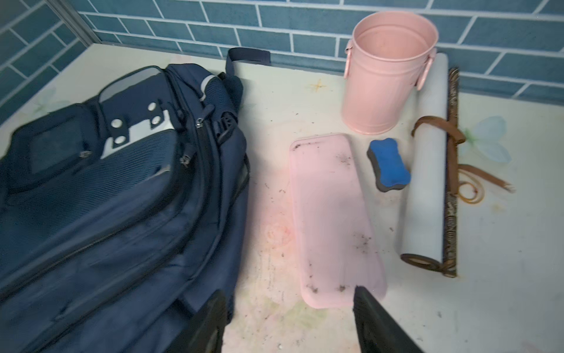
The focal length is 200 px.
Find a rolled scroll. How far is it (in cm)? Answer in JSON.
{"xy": [427, 183], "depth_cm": 24.1}
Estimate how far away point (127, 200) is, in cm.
22.0
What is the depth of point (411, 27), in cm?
25.5
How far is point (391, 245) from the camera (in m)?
0.245
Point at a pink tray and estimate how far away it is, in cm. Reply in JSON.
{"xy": [330, 220], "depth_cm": 23.5}
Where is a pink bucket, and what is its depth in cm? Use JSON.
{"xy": [388, 76], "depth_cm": 23.4}
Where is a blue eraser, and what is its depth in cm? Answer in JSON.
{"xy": [389, 165], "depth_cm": 26.9}
